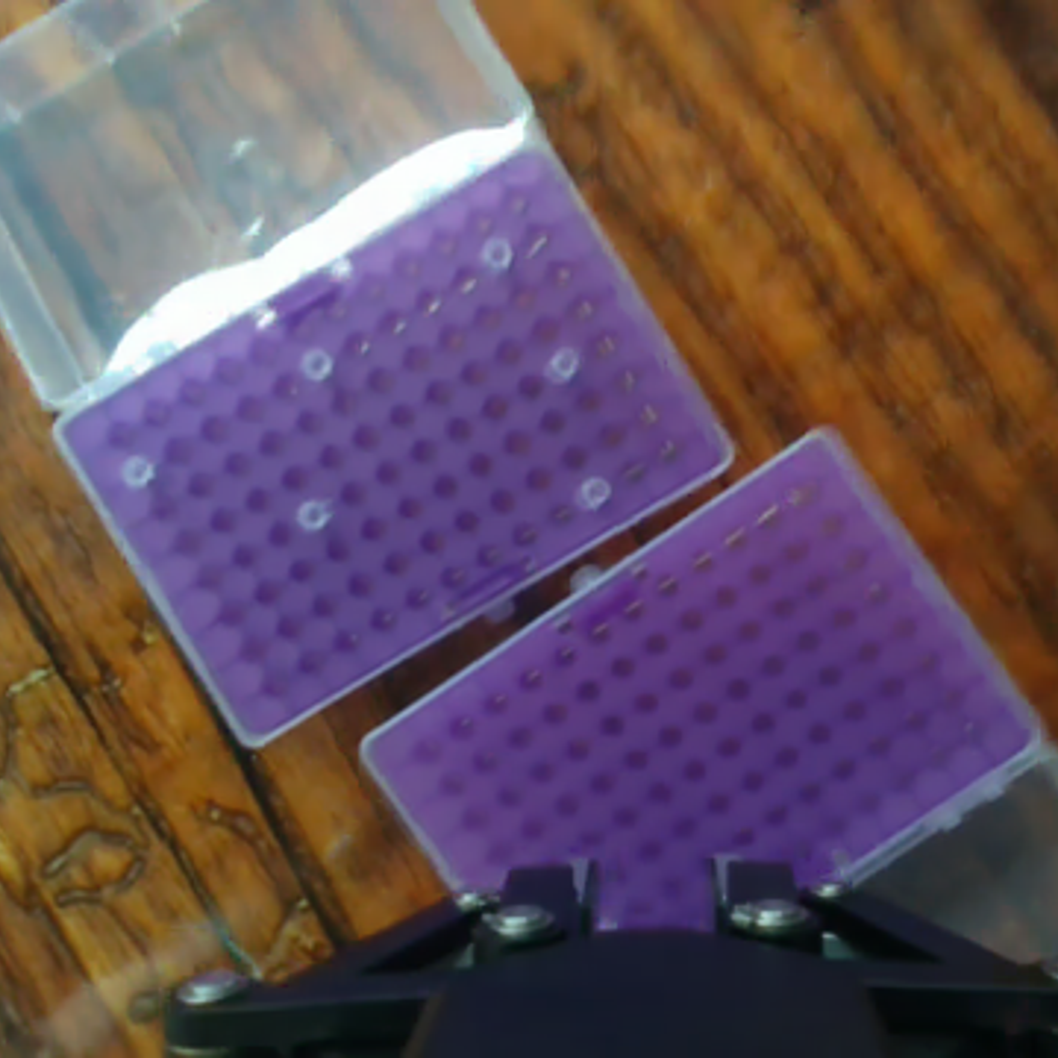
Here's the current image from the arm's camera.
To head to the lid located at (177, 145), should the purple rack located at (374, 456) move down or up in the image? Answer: up
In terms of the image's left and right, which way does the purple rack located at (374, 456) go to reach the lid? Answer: left
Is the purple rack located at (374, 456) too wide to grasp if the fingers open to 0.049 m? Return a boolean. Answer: true
